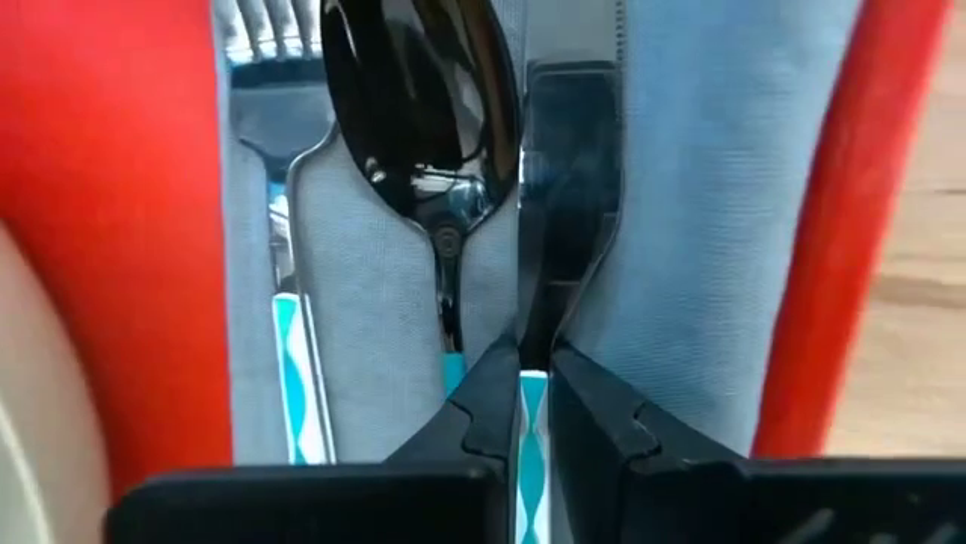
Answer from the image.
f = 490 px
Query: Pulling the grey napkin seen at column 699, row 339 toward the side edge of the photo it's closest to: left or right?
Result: right
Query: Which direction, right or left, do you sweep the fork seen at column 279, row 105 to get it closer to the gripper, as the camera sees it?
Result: right
